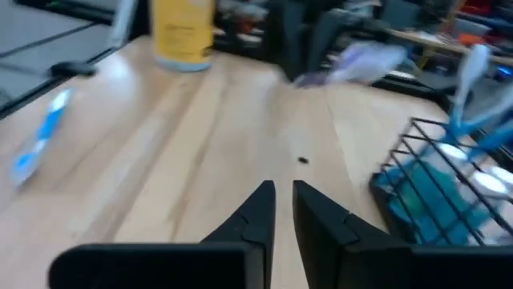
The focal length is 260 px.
- What's the horizontal offset of the toothbrush at x=26, y=164 from the tool tip in this view?
- 0.221 m to the left
- Depth reading at the toothbrush at x=26, y=164?
- 0.231 m
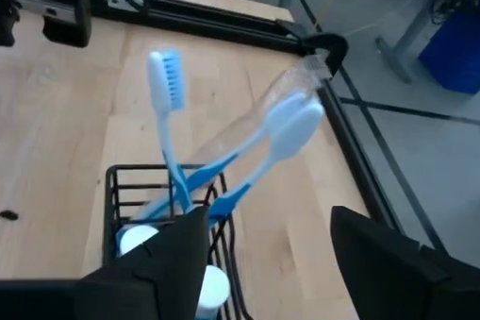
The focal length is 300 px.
- What's the horizontal offset of the holder at x=235, y=318 from the tool tip in this view?
- 0.015 m to the left
- Depth reading at the holder at x=235, y=318?
- 0.240 m
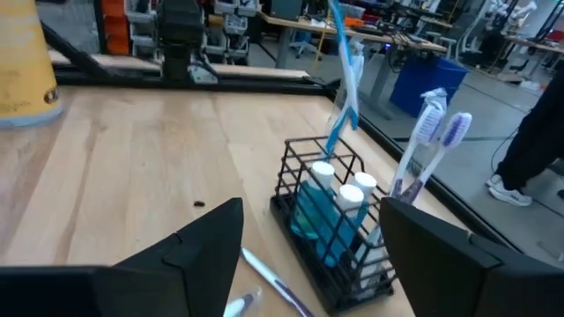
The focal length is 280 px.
- What's the horizontal offset of the glossy plastic toothbrush at x=270, y=277 from the tool tip in this view?
- 0.023 m to the left
- Depth reading at the glossy plastic toothbrush at x=270, y=277?
- 0.273 m
